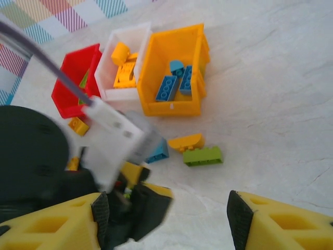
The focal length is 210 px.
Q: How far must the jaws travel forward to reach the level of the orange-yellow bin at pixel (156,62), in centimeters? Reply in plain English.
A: Along the gripper's pointing direction, the orange-yellow bin at pixel (156,62) lies ahead of the fingertips by 39.9 centimeters.
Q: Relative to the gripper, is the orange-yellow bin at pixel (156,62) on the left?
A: yep
